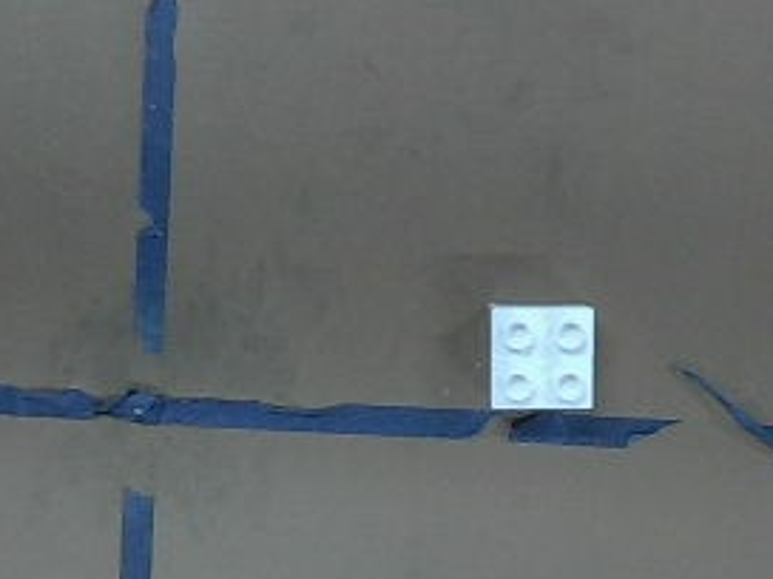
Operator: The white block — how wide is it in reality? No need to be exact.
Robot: 0.03 m
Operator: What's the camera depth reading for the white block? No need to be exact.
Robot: 0.41 m
